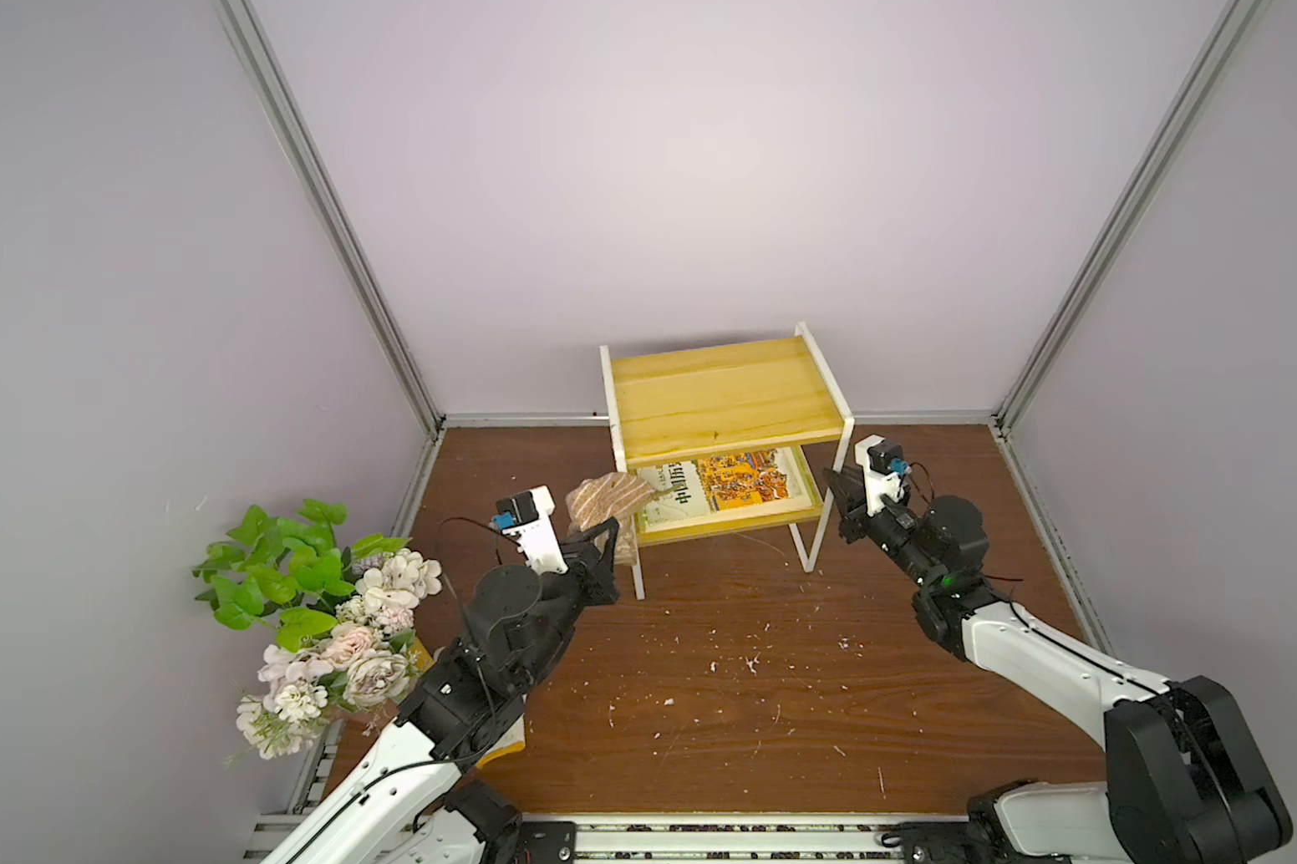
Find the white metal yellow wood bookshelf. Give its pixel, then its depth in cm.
(728, 438), 75.3 cm
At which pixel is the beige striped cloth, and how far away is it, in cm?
(595, 500), 67.8 cm
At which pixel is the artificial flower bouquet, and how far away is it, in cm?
(342, 611), 64.2 cm
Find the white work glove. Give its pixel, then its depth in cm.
(513, 740), 83.9 cm
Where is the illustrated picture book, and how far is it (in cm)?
(765, 480), 91.6 cm
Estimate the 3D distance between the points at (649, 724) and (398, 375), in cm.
78.2
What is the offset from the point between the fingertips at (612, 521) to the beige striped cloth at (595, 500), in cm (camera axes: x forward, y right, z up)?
-2.7, -1.5, 2.6
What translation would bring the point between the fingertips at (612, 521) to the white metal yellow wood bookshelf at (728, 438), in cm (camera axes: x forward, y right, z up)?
4.8, 13.9, 10.0
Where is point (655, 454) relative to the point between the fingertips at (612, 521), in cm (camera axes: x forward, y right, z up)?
3.1, 4.9, 7.9
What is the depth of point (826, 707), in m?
0.866
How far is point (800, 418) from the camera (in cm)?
78.0
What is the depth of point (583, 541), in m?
0.639
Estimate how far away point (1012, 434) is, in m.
1.261
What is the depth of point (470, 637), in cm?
50.8
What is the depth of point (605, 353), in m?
0.828
